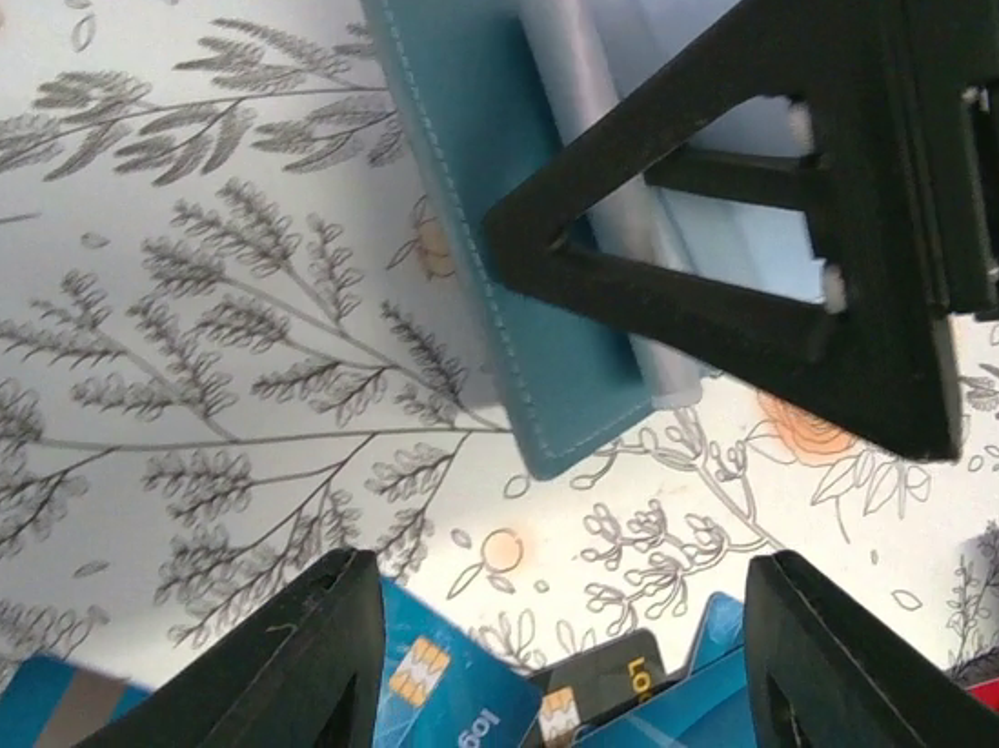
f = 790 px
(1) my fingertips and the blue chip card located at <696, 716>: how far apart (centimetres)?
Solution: ~10.1 cm
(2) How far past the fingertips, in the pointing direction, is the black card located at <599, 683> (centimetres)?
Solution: ~4.8 cm
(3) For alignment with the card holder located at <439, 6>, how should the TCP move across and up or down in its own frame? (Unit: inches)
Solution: left: 1.0 in, up: 2.4 in
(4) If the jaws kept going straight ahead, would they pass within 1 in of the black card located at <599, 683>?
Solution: no
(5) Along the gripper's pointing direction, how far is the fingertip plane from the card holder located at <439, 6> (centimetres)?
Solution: ~8.9 cm
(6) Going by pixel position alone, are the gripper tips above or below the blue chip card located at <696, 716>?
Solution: above
